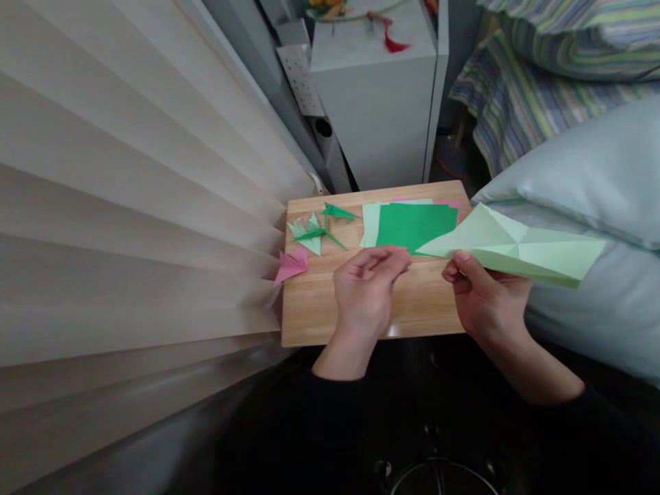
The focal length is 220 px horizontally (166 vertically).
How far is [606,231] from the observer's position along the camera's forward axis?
21.4cm

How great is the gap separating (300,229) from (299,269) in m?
0.11

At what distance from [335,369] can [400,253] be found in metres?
0.15

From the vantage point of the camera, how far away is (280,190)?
528mm

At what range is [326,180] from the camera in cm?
90.2

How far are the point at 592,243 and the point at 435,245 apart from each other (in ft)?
0.55

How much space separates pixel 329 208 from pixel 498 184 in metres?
0.32

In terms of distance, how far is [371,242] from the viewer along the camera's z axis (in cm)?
43.6

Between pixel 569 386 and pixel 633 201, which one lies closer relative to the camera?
pixel 569 386

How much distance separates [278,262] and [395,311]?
0.892 feet

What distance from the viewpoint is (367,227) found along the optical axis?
0.45 metres

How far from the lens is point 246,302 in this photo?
40.5cm

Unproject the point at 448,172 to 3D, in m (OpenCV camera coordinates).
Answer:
(0.532, -0.456, 0.906)

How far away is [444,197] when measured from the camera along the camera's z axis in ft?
1.39

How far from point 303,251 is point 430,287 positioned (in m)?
0.27

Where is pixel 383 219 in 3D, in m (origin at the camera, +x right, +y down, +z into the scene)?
(0.111, -0.078, 0.449)

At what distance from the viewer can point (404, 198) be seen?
454mm

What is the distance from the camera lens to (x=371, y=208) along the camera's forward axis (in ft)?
1.53

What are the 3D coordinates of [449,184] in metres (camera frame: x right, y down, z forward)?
(0.260, -0.186, 0.438)
